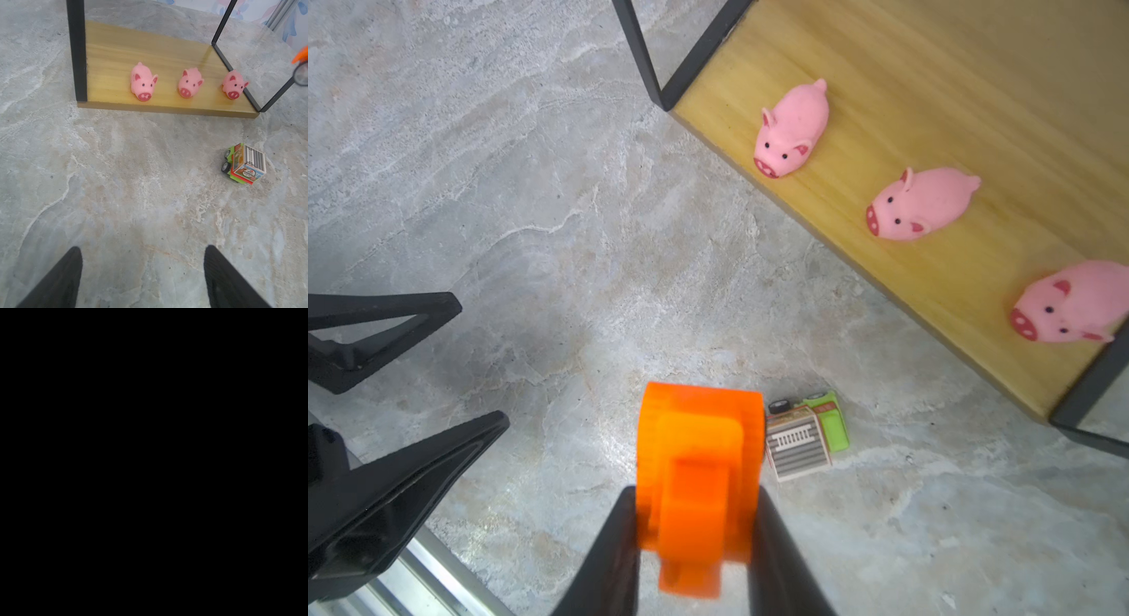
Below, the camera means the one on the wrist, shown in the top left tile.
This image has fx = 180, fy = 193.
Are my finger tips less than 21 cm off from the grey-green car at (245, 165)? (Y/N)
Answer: Y
